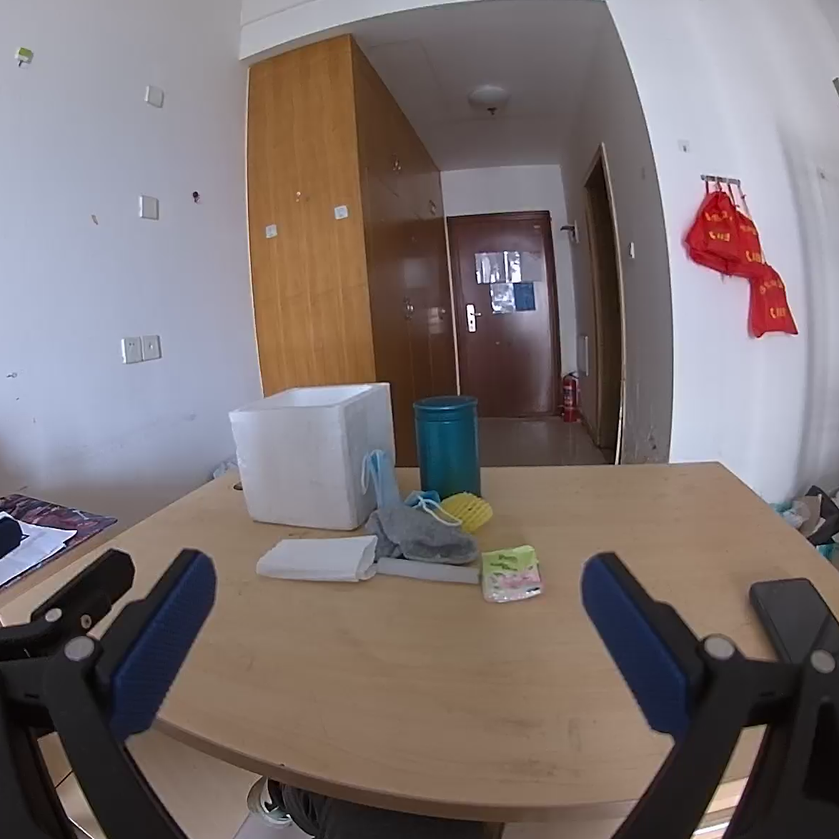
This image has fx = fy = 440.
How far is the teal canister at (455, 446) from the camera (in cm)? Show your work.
Physical span ≈ 7.8 cm
Edges: (417, 448), (477, 445)
Apparent span = √((477 − 417)² + (448 − 445)²) = 60 px
Distance = focal length × physical span / apparent span = 440 × 7.8 / 60 = 57.2 cm
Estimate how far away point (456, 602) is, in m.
0.374
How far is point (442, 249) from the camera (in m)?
3.743
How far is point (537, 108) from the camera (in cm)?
235.4
